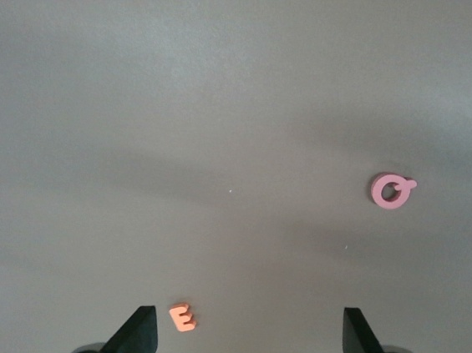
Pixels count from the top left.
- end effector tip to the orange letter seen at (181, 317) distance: 9 inches.
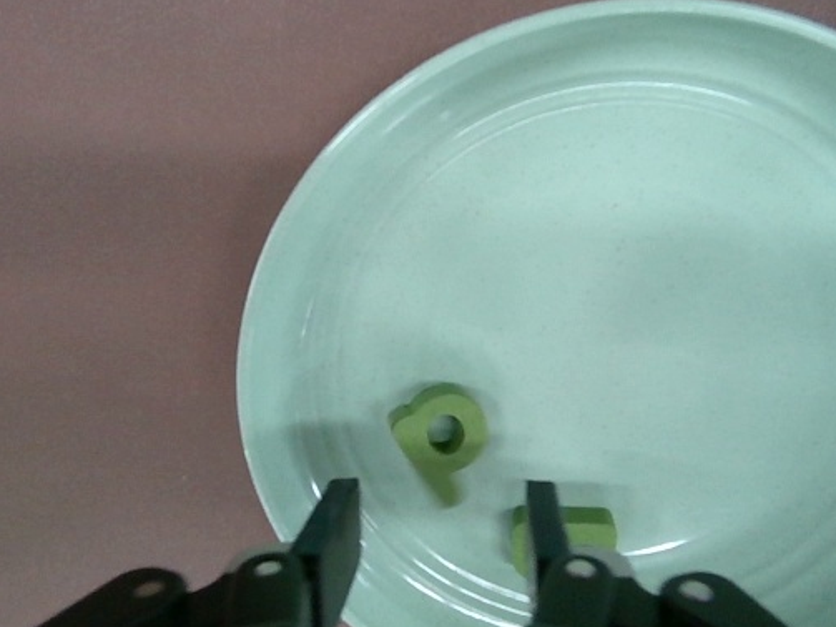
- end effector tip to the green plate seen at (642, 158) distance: 4 inches.
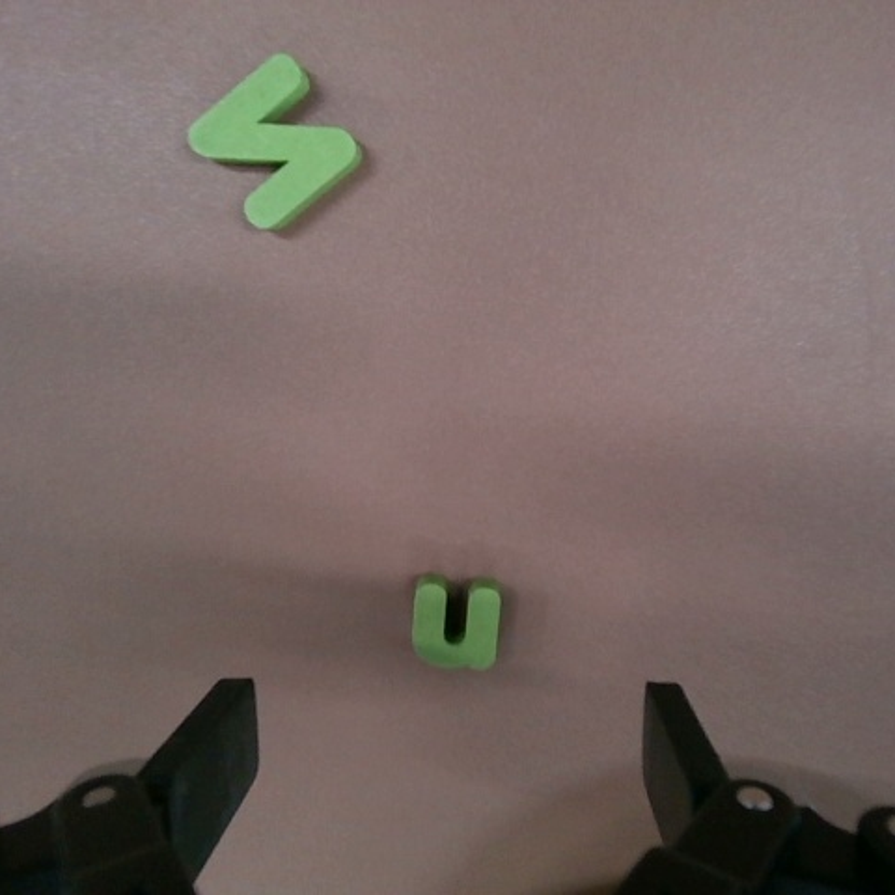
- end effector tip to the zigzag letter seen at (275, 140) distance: 6 inches.
